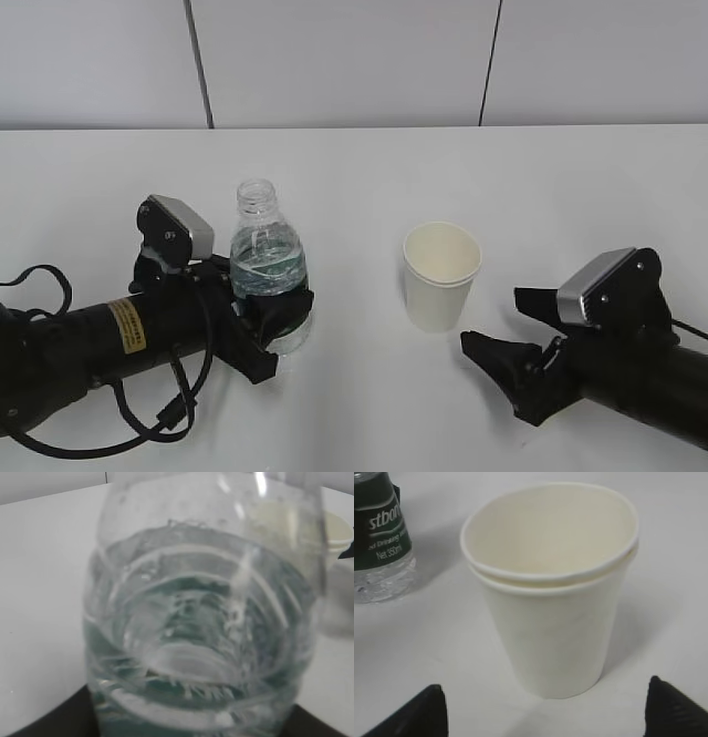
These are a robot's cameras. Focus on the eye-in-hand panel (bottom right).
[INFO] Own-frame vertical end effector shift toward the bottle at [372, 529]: Up
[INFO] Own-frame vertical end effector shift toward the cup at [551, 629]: Up
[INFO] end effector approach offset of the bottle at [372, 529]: 13.5 cm
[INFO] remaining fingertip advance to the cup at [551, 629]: 3.5 cm
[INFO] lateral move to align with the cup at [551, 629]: 0.3 cm right
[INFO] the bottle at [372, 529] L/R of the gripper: Left
